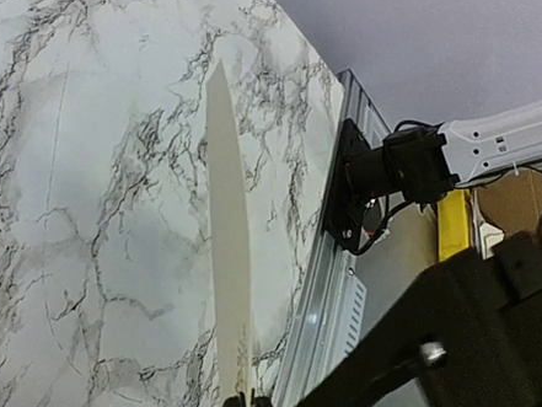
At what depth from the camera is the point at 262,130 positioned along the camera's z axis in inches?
16.52

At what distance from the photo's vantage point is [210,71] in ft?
1.255

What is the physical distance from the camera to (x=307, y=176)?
1.525 ft

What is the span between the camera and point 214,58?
1.283 ft

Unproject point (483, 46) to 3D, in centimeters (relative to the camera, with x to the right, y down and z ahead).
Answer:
(33.6, -24.4, 56.3)

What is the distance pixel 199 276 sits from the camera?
1.032 ft

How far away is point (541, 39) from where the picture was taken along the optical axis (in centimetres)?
52.4

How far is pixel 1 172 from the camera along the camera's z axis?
0.211 m

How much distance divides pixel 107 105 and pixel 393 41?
48.1cm

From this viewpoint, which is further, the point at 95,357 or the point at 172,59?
the point at 172,59

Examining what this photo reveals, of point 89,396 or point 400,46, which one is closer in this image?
point 89,396

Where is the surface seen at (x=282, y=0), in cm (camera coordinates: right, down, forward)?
(2.0, -30.2, 57.0)

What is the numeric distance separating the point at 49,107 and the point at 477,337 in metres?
0.269

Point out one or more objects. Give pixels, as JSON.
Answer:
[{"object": "envelope", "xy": [227, 240]}]

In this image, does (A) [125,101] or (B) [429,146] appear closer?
(A) [125,101]

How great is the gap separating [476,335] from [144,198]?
250 millimetres

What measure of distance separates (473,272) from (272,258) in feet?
0.962

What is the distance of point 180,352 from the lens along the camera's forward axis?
28.1 cm
